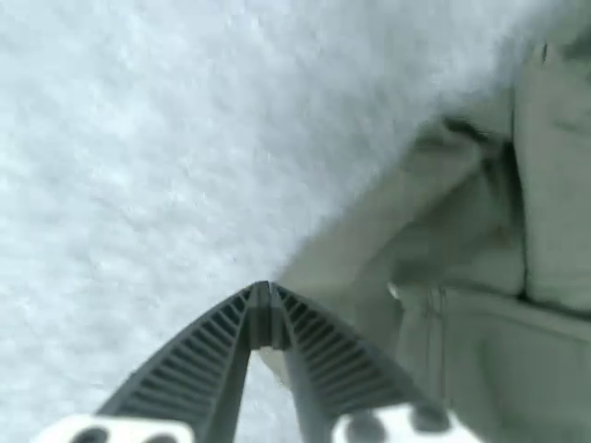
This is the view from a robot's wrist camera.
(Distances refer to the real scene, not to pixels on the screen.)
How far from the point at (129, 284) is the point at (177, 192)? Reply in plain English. approx 5.1 centimeters
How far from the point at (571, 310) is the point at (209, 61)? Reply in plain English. approx 18.7 centimeters
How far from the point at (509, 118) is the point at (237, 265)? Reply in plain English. approx 13.4 centimeters
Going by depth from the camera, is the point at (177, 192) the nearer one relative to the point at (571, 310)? no
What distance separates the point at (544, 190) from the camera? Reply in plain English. The depth is 14.8 centimeters.
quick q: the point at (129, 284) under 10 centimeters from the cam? no
